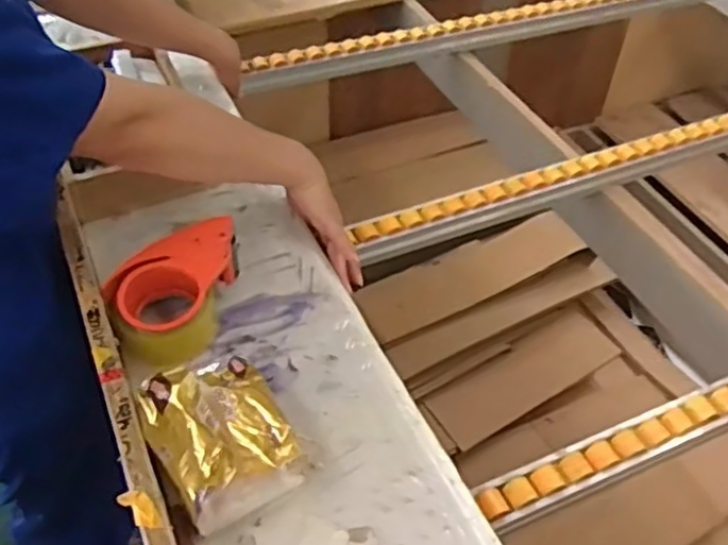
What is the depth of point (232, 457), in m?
0.600
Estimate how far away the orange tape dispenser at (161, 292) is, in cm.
74.8
